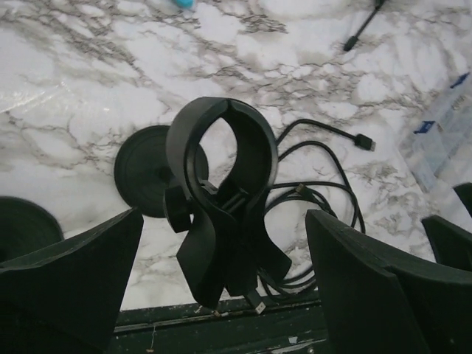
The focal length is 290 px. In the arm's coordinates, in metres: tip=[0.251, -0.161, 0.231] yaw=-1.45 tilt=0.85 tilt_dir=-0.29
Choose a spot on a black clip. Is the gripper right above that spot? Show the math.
Black clip: at (226, 246)
Spot straight below the gripper: (225, 216)
Offset right in the picture: about -0.006 m
Offset up in the picture: about -0.009 m
Picture right, in the arm's axes = (cos(yaw), sin(yaw)) = (cos(-1.45), sin(-1.45)) = (0.121, -0.993)
Picture up, in the arm's axes = (-sin(yaw), cos(yaw)) = (0.993, 0.121)
Move = offset right * picture right + offset up * picture up = -0.006 * (0.121, -0.993) + (-0.009) * (0.993, 0.121) = (-0.010, 0.005) m
Target = tip + move = (0.251, -0.161) + (-0.010, 0.005) = (0.241, -0.156) m
Length of the move = sqrt((-0.010)^2 + 0.005^2) = 0.011 m
Lined up (within 0.02 m)? 0.011 < 0.02, so yes
